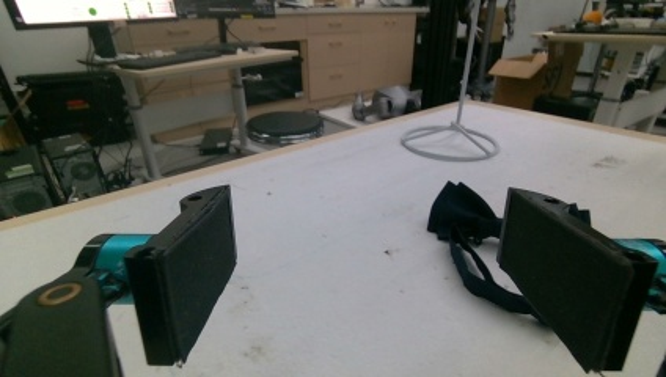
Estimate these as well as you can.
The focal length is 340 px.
camera depth of the point at (492, 87): 3.27m
nearer of the point at (145, 124) and the point at (396, 313): the point at (396, 313)
the point at (308, 277) depth from viewpoint: 0.25m
distance between the point at (190, 275) and the point at (437, 68): 2.64m
the point at (437, 68) range from camera: 2.44m
depth of the point at (417, 73): 3.50m
